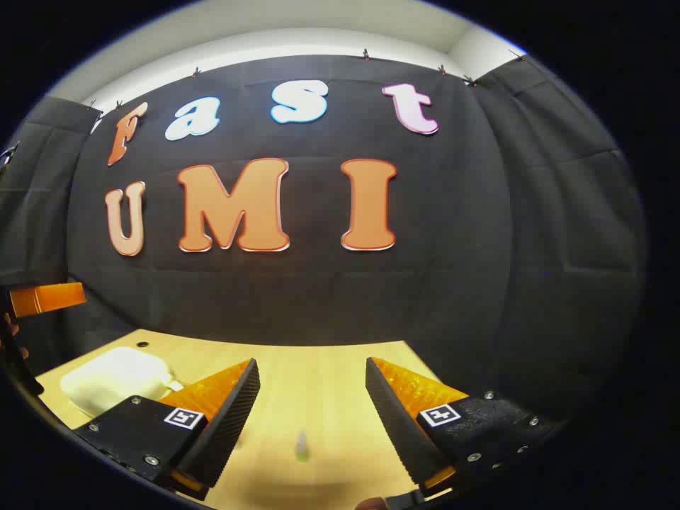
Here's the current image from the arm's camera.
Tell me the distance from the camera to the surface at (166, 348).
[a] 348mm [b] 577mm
b

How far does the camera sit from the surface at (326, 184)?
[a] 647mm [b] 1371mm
a

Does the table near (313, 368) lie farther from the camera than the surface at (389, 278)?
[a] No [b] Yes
a

